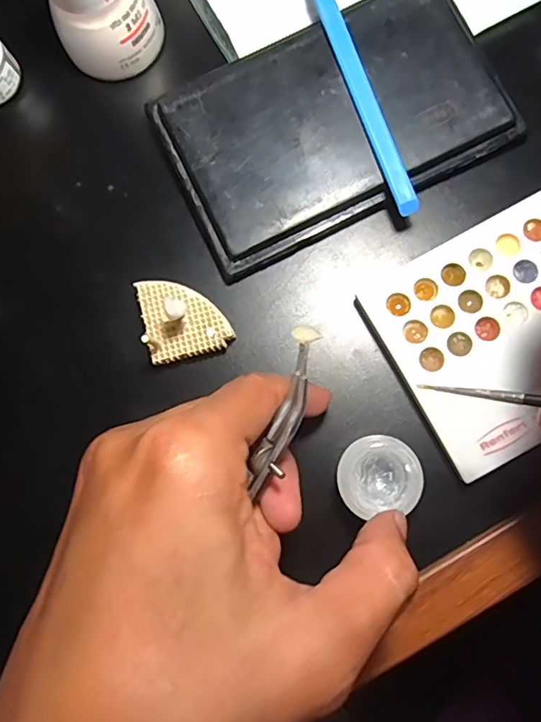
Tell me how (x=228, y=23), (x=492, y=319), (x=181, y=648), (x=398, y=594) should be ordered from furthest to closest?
1. (x=228, y=23)
2. (x=492, y=319)
3. (x=398, y=594)
4. (x=181, y=648)

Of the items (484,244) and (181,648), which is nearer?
(181,648)

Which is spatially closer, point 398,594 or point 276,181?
point 398,594

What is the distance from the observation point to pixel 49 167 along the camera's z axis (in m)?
0.259

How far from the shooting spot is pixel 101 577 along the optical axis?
0.426 feet

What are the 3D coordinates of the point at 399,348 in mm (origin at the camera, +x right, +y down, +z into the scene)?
(55, -6, 220)

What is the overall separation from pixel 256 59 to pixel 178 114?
0.045m

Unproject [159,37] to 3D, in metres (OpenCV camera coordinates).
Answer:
(-0.056, -0.164, 0.255)

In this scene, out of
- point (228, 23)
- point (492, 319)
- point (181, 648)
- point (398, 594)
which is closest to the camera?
point (181, 648)

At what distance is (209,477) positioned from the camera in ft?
0.456

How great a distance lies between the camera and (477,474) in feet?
0.687

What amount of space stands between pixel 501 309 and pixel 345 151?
0.098 meters

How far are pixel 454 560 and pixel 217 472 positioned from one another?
0.419 feet

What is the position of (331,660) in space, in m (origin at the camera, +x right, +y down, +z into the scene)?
(0.015, 0.074, 0.133)

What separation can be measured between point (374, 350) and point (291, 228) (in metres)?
0.067

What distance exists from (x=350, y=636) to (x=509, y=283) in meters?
0.156

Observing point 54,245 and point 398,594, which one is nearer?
point 398,594

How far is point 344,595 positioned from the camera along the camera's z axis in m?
0.145

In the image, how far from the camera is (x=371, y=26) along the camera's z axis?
231mm

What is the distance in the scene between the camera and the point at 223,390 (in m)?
0.165

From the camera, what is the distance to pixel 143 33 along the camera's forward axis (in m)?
0.244

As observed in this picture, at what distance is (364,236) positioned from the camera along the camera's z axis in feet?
0.782
